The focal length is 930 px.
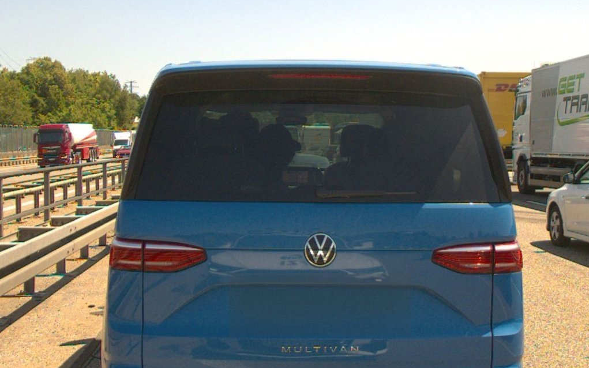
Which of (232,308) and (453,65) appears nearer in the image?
(232,308)

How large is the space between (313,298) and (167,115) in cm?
95

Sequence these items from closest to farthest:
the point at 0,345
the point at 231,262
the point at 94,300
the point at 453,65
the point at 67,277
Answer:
the point at 231,262, the point at 453,65, the point at 0,345, the point at 94,300, the point at 67,277

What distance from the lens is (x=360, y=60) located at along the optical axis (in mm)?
4313

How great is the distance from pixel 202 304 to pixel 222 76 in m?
0.89

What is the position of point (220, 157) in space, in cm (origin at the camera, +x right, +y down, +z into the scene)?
(-31, -11, 392)

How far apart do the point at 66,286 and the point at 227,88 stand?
19.5 feet

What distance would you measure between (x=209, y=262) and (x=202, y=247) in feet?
0.30

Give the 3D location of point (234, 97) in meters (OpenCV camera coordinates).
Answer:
(-0.25, -0.34, 3.86)

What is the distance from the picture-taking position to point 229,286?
3.82m

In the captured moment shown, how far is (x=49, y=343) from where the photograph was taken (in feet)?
22.2

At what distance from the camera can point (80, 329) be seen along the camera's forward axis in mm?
7222

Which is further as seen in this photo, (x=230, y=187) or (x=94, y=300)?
(x=94, y=300)

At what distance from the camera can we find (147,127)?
3.88 meters

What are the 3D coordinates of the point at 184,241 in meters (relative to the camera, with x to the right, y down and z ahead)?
(-0.44, 0.22, 3.77)

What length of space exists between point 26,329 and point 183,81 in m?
3.97

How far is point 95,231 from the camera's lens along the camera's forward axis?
998 cm

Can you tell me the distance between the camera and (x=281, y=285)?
150 inches

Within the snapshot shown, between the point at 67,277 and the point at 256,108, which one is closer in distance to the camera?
the point at 256,108

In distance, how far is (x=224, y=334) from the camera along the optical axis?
150 inches

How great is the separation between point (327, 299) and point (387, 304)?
0.81 feet

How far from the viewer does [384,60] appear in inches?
166

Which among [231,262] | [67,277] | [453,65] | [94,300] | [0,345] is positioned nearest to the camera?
[231,262]
